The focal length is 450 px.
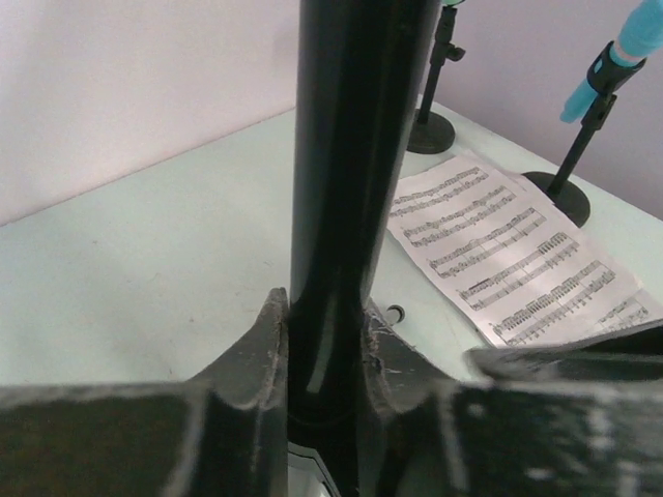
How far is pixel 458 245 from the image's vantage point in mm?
542

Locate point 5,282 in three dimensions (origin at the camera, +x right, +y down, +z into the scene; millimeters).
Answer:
(-329, 34, 450)

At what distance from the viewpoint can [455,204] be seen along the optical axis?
0.59 meters

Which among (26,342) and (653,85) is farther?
(653,85)

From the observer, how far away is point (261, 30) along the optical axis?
1.995 feet

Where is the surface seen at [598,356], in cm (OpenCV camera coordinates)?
(6.9, 2.8, 11.3)

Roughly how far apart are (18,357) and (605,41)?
0.79 m

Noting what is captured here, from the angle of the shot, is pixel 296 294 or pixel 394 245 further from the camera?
pixel 394 245

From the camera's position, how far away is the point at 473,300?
48.8cm

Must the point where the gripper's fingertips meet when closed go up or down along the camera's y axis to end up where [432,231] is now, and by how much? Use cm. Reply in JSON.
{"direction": "up", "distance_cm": 4.0}

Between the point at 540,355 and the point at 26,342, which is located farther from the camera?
the point at 26,342

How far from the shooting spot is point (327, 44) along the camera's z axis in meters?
0.06

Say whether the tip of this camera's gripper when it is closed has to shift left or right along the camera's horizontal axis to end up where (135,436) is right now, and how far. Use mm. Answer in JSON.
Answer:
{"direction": "left", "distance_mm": 18}

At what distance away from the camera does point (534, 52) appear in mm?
674

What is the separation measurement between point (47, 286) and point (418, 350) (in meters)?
0.47

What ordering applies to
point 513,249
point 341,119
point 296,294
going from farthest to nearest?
point 513,249, point 296,294, point 341,119

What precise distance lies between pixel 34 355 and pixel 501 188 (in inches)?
22.49

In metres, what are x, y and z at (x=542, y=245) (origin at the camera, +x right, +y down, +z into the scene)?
(0.261, -0.003, 0.545)

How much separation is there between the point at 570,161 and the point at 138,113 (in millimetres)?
544

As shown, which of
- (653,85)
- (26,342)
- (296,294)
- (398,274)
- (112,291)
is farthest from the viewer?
(653,85)

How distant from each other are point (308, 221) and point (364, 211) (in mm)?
11

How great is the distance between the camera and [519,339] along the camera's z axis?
456 millimetres

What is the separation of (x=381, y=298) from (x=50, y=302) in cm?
33.4

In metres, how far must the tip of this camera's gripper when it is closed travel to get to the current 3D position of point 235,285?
0.34

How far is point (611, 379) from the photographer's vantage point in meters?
0.10

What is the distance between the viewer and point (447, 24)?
0.58 m

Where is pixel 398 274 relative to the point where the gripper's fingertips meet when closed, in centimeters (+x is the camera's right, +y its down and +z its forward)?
(7.5, 1.2, 35.5)
